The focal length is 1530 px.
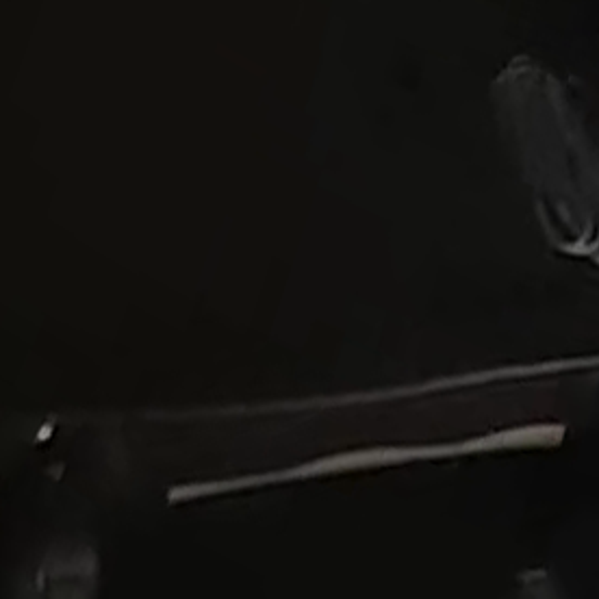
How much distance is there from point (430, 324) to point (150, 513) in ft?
1.033

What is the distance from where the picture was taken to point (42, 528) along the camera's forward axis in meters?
0.850

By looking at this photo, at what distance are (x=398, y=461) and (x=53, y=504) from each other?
21.0 cm

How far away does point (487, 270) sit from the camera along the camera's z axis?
3.353ft

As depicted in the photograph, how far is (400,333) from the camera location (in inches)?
44.64

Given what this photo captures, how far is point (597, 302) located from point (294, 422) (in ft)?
0.746

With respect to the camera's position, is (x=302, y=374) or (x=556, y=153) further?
(x=302, y=374)

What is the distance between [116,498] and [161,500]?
0.033 m

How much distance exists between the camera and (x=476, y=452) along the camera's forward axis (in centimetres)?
92.5

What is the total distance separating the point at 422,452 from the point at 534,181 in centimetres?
19.5

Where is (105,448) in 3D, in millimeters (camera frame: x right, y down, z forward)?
(-110, 84, 865)

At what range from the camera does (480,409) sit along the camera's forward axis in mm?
905

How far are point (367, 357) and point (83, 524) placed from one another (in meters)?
0.386

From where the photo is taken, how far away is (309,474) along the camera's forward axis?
0.925m

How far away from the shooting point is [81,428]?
856 mm

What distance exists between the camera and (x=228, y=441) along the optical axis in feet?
2.953

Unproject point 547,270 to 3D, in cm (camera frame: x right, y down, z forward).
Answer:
(15.7, -1.9, 98.0)

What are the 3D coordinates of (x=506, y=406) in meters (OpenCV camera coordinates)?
(0.121, 0.062, 0.908)

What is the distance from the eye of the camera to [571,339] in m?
1.028
